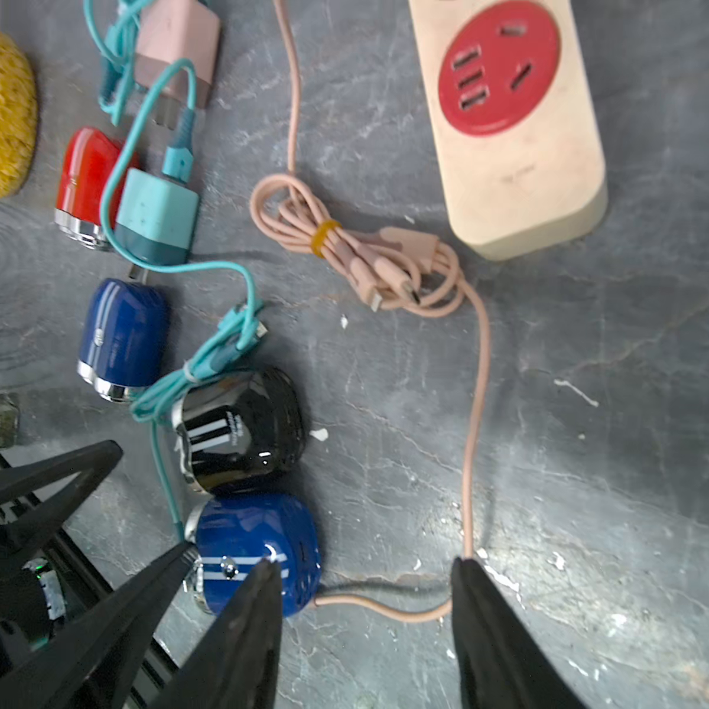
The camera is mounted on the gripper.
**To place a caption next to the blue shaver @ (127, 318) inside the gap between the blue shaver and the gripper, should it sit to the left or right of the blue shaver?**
Right

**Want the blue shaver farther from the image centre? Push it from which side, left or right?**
Right

